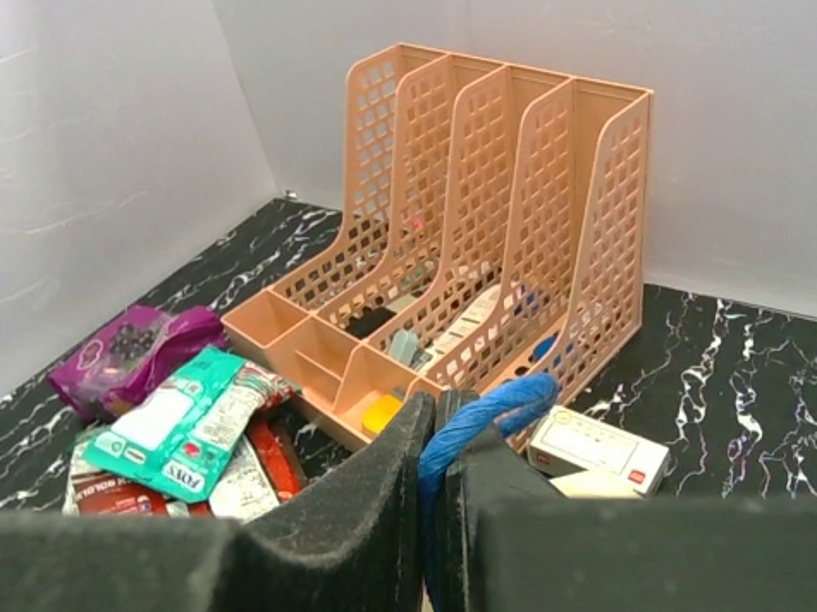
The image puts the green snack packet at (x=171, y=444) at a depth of 0.605 meters.
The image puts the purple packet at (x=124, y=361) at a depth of 0.708 meters.
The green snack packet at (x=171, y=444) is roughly 0.143 meters across.
